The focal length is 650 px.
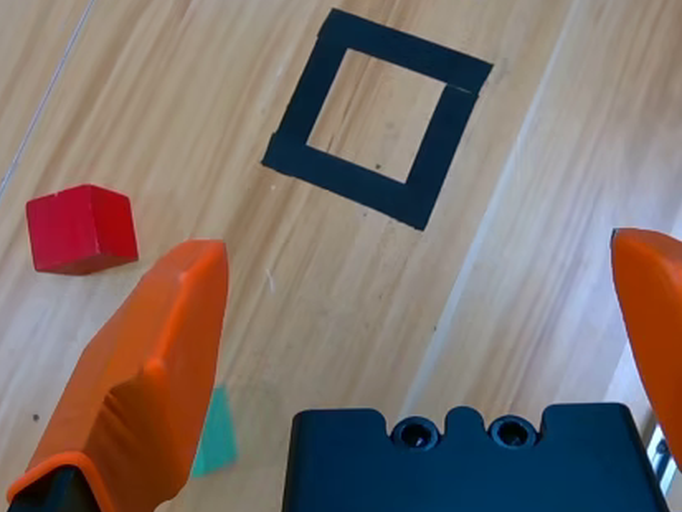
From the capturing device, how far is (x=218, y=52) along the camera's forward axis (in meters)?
0.394

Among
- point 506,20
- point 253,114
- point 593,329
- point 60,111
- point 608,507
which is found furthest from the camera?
point 60,111

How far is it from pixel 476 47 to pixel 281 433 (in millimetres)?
240

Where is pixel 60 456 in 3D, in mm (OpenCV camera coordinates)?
(-35, 25, 83)

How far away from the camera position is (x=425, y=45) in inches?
14.34

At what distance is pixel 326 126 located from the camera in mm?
373

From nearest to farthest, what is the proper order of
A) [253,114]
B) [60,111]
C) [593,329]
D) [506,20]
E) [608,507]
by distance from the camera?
1. [608,507]
2. [593,329]
3. [506,20]
4. [253,114]
5. [60,111]

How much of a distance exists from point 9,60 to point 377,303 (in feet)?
0.957

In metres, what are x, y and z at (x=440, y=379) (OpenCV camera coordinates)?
(0.052, 0.065, 0.344)

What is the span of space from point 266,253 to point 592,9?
22.7 cm

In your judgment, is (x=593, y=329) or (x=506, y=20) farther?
(x=506, y=20)

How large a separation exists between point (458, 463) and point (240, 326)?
30.7 centimetres

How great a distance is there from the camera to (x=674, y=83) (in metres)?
0.330

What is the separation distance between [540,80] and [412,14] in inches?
3.31

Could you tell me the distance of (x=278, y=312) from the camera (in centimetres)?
36.9

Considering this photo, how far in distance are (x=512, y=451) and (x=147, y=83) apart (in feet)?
1.243

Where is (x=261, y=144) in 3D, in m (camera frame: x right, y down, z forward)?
(-0.046, -0.065, 0.381)

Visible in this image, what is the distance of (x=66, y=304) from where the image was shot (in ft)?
1.314

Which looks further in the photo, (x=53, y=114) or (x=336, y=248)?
(x=53, y=114)

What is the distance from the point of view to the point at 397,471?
74 mm

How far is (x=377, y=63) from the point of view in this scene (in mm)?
370

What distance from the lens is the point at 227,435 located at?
36.7cm

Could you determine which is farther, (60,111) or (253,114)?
(60,111)
